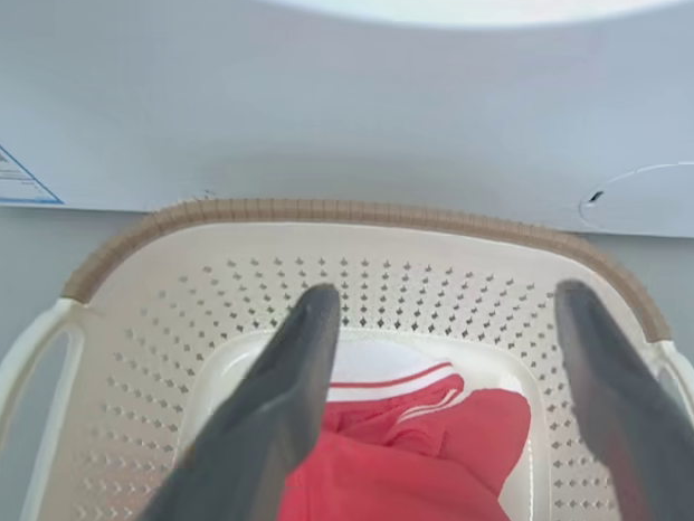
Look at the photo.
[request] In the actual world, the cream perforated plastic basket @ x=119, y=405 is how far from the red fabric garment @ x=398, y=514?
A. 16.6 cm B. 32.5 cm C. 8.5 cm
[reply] A. 16.6 cm
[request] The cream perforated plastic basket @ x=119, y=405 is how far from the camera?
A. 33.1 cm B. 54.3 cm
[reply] A. 33.1 cm
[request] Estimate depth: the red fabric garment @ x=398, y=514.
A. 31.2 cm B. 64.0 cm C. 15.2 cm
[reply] A. 31.2 cm
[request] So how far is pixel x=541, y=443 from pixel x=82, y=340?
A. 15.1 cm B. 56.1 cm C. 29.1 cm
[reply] C. 29.1 cm
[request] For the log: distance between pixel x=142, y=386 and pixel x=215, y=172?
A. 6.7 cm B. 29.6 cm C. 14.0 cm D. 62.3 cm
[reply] C. 14.0 cm
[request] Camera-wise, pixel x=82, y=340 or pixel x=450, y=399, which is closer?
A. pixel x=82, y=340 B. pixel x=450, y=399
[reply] A. pixel x=82, y=340
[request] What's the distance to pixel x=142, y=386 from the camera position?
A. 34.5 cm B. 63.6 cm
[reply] A. 34.5 cm
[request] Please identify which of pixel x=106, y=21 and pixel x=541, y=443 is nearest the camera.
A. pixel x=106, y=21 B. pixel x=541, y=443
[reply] A. pixel x=106, y=21
